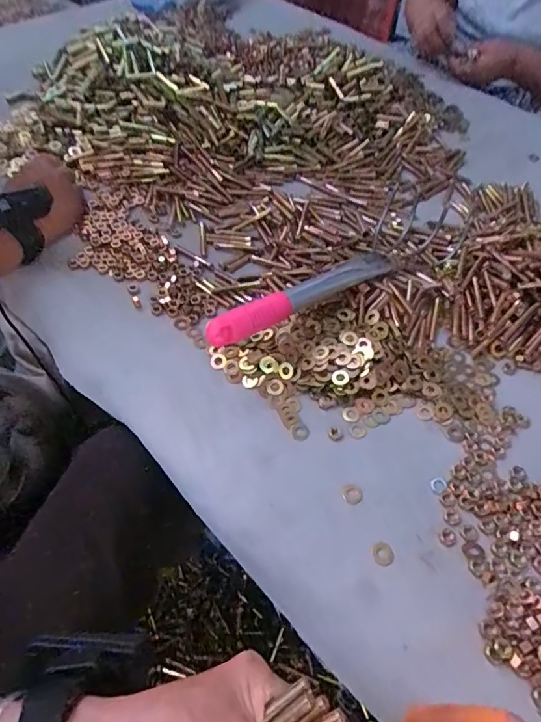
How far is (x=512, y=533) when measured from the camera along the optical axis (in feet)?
1.249

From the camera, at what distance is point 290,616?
1.244 feet

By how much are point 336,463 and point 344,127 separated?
22.29 inches

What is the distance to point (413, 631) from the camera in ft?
1.111

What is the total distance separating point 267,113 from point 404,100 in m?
0.253

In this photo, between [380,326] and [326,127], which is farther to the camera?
[326,127]

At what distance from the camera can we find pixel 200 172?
2.172 feet

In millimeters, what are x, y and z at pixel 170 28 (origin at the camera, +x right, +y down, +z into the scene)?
(-208, -692, 972)

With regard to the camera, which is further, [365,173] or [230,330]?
[365,173]

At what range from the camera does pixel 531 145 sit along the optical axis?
77.5 centimetres

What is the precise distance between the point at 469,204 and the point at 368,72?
311 mm

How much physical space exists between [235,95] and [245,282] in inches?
14.34

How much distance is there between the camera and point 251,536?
39.7cm

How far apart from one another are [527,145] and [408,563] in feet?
2.377

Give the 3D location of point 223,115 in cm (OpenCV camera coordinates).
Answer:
(-7.1, -37.0, 70.3)

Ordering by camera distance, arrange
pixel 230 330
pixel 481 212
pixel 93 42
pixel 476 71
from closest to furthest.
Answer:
pixel 230 330 < pixel 481 212 < pixel 93 42 < pixel 476 71

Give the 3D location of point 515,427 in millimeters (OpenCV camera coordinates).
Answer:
(237, 64, 450)

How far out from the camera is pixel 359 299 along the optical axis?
52.0 cm

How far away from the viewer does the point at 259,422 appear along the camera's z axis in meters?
0.450

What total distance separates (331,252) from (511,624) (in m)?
0.417

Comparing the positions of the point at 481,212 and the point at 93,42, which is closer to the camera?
the point at 481,212

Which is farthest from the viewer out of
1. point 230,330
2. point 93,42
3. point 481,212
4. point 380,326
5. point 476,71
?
point 476,71

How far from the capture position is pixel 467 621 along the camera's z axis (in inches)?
13.51
